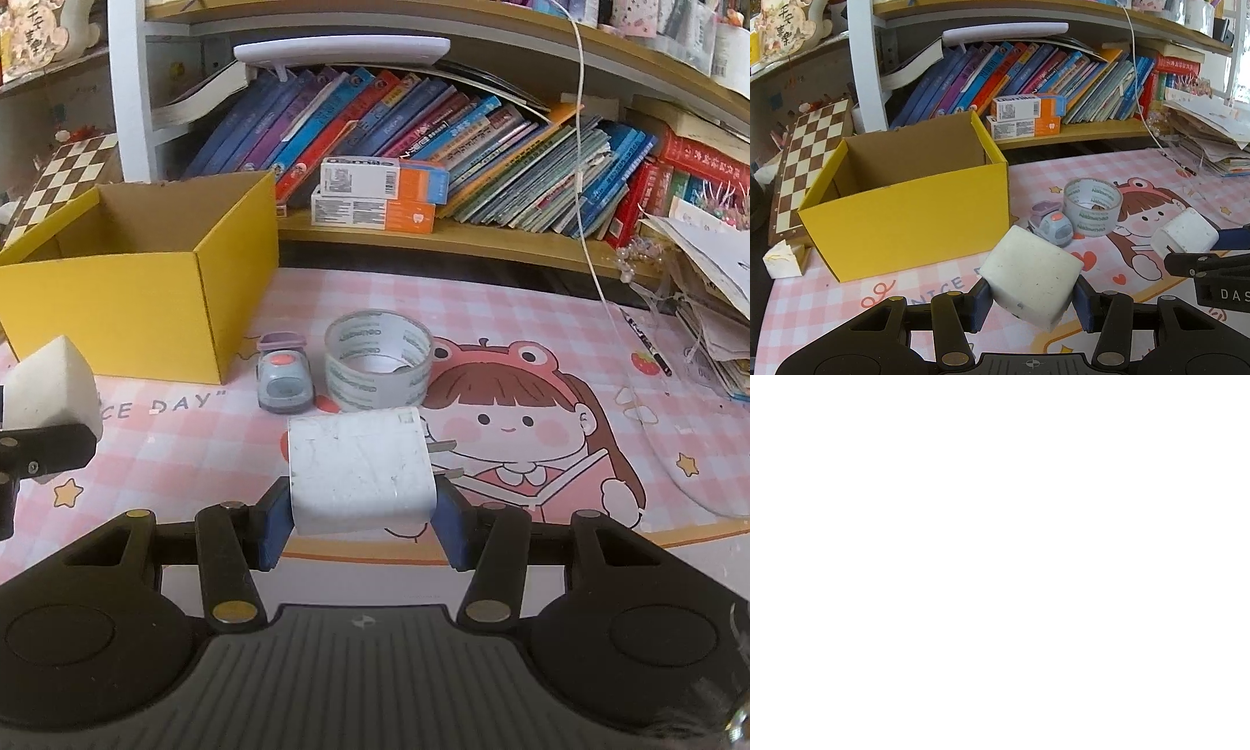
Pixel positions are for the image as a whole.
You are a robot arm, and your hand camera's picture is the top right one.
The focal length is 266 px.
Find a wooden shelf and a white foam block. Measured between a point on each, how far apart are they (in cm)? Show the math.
Wooden shelf: pixel (1104, 132), depth ≈ 57.3 cm
White foam block: pixel (1031, 277), depth ≈ 13.7 cm
Difference across the image ≈ 28.0 cm
Depth difference = 57.3 − 13.7 = 43.6 cm
Distance = √(difference across the image² + depth difference²) = √(28.0² + 43.6²) = 51.8 cm
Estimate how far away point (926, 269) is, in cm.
30.0
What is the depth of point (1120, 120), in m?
0.644
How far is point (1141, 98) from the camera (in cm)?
62.4
